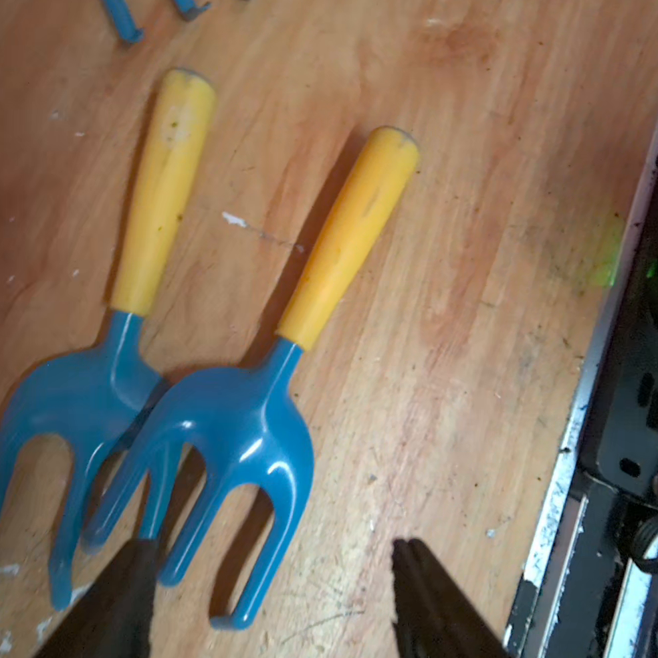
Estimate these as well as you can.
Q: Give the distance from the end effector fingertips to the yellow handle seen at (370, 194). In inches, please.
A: Around 5.7 in to the yellow handle seen at (370, 194).
